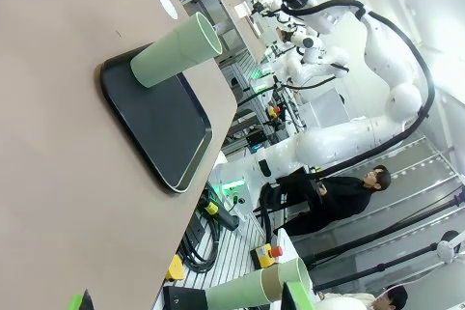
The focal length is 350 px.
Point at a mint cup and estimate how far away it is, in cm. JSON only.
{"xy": [192, 42], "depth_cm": 55.5}
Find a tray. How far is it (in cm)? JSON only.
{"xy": [167, 123], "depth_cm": 67.5}
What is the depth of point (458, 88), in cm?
304.3
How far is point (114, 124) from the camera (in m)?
0.52
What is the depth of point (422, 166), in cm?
394.2
